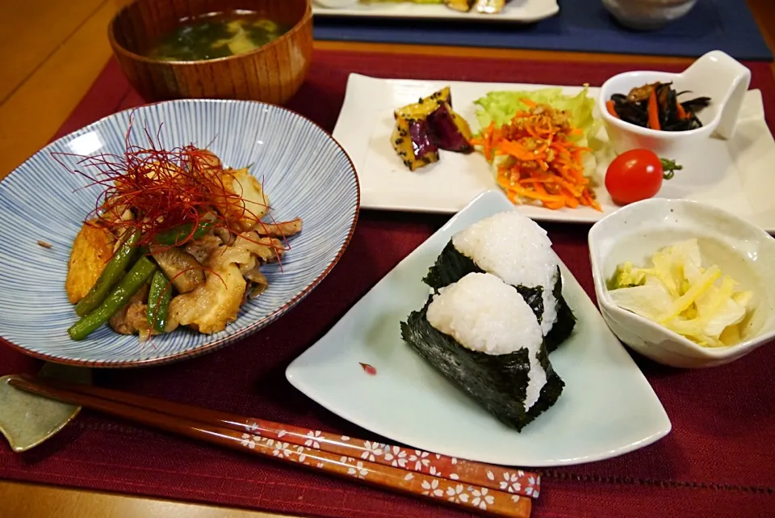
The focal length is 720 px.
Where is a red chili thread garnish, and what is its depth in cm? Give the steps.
Pixel: (161, 189)
Edge pixels: (53, 157), (268, 207)
Size in the image = √((268 - 53)² + (207 - 157)²) = 221 px
True size ≈ 11.6 cm
Depth = focal length × true size / size in the image = 720 × 11.6 / 221 = 37.8 cm
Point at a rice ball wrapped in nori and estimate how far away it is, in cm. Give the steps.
Pixel: (487, 347)
Edge pixels: (435, 294), (548, 407)
Size in the image = √((548 - 435)² + (407 - 294)²) = 160 px
True size ≈ 6.9 cm
Depth = focal length × true size / size in the image = 720 × 6.9 / 160 = 31.1 cm
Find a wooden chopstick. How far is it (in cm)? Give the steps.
Pixel: (335, 444)
Edge pixels: (24, 375), (537, 488)
Size in the image = √((537 - 24)² + (488 - 375)²) = 525 px
True size ≈ 22.5 cm
Depth = focal length × true size / size in the image = 720 × 22.5 / 525 = 30.9 cm
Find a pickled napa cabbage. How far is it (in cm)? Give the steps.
Pixel: (684, 296)
Edge pixels: (617, 270), (746, 318)
Size in the image = √((746 - 617)² + (318 - 270)²) = 138 px
True size ≈ 6.6 cm
Depth = focal length × true size / size in the image = 720 × 6.6 / 138 = 34.4 cm
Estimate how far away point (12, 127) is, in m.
0.51
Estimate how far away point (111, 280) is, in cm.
34.6
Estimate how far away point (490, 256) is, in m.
0.33
